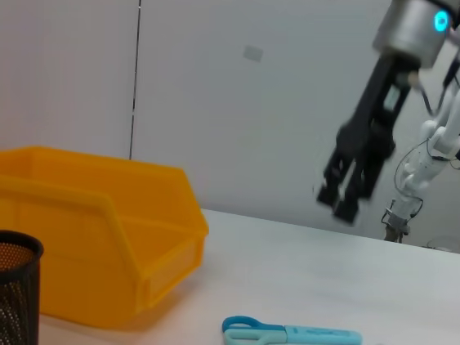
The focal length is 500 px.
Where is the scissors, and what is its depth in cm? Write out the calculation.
Position in the image: (286, 333)
Edges: (221, 330), (350, 330)
Apparent span = 350 - 221 = 129 px
True span ≈ 11.8 cm
Distance = focal length × true span / apparent span = 500 × 11.8 / 129 = 45.7 cm
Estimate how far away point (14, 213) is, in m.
0.417
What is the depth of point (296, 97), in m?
0.795
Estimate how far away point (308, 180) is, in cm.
81.1
